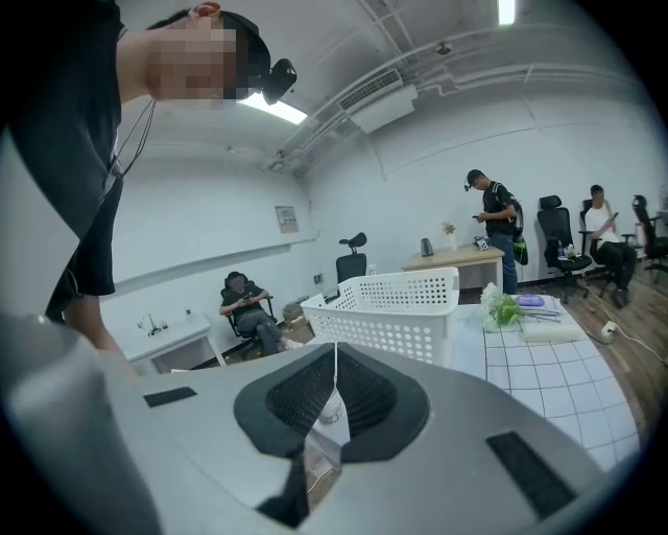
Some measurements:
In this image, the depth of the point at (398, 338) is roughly 0.24 m.
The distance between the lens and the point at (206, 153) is 1.76 m.
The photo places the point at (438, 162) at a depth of 1.78 m.
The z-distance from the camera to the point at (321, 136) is 2.26 m.
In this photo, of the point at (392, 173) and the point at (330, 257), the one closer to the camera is the point at (392, 173).
